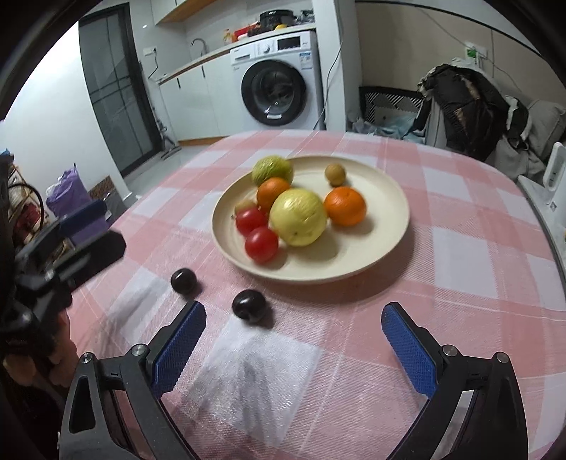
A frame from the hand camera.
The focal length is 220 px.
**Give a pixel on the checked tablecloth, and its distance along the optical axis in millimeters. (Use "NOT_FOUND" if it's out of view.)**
(x=460, y=283), 148 millimeters

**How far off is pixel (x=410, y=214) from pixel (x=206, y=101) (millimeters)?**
2178 millimeters.

